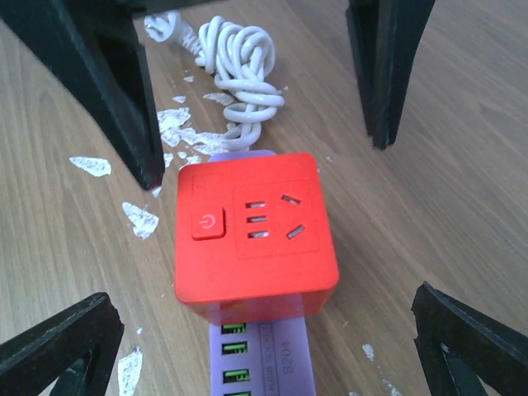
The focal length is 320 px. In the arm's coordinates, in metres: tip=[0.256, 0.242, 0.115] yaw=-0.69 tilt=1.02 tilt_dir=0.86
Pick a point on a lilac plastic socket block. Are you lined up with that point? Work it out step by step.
Lilac plastic socket block: pixel (275, 359)
Spot straight below the gripper: (262, 345)
Offset right in the image ≈ 0.007 m
Offset up in the image ≈ -0.006 m
Image right, in the arm's axes = (cos(yaw), sin(yaw)) = (cos(-0.69), sin(-0.69)) = (0.771, -0.637)
Image up, in the arm's axes = (-sin(yaw), cos(yaw)) = (0.637, 0.771)
Move = offset right · image right + offset up · image up = 0.007 · (0.771, -0.637) + (-0.006) · (0.637, 0.771) = (0.002, -0.009) m
Target = tip + move = (0.256, 0.242) + (0.002, -0.009) = (0.258, 0.233) m
Length of the move = √(0.002² + (-0.009)²) = 0.009 m
Lined up (within 0.02 m)? 0.009 < 0.02, so yes
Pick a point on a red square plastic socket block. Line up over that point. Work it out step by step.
Red square plastic socket block: pixel (256, 255)
Spot straight below the gripper: (262, 345)
Offset right in the image ≈ -0.004 m
Offset up in the image ≈ 0.022 m
Image right, in the arm's axes = (cos(yaw), sin(yaw)) = (cos(-0.69), sin(-0.69)) = (0.771, -0.637)
Image up, in the arm's axes = (-sin(yaw), cos(yaw)) = (0.637, 0.771)
Move = offset right · image right + offset up · image up = -0.004 · (0.771, -0.637) + 0.022 · (0.637, 0.771) = (0.011, 0.020) m
Target = tip + move = (0.256, 0.242) + (0.011, 0.020) = (0.267, 0.262) m
Length of the move = √(0.011² + 0.020²) = 0.023 m
Lined up to begin with (within 0.02 m)? 0.023 ≥ 0.02, so no
